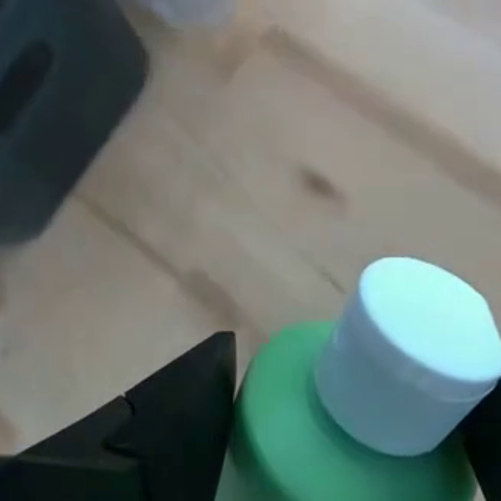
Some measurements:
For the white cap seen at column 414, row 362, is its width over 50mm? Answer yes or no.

no

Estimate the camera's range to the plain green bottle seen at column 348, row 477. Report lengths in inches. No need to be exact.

Estimated at 3in.

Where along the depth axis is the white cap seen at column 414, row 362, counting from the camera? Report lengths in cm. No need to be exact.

The camera is 7cm from the white cap seen at column 414, row 362.

